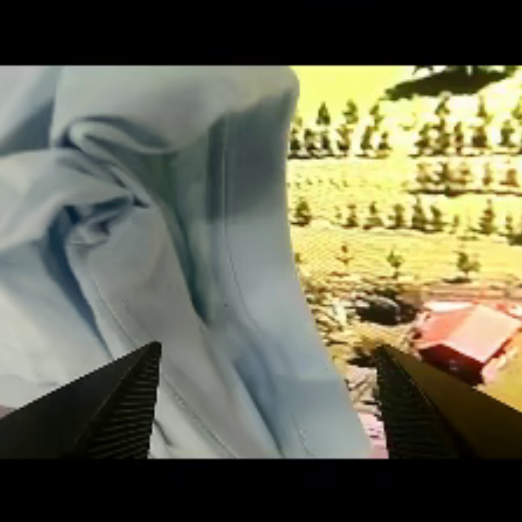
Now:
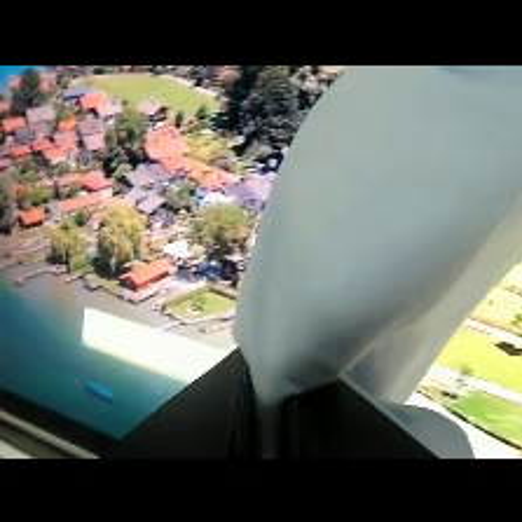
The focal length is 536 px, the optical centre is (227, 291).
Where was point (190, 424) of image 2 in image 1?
on the gripper
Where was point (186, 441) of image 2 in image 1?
on the gripper
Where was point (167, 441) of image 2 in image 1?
on the gripper
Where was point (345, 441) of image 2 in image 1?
on the gripper
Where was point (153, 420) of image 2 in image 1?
on the gripper
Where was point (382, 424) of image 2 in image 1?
on the gripper
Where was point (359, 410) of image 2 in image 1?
on the gripper
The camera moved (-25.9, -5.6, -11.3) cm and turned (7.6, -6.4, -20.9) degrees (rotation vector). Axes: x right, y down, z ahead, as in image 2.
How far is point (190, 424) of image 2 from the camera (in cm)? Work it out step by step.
Match in image 1: it moves with the camera, so can't triangulate
Depth ≈ 11.6 cm
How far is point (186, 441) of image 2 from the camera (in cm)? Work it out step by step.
Match in image 1: it moves with the camera, so can't triangulate
Depth ≈ 10.9 cm
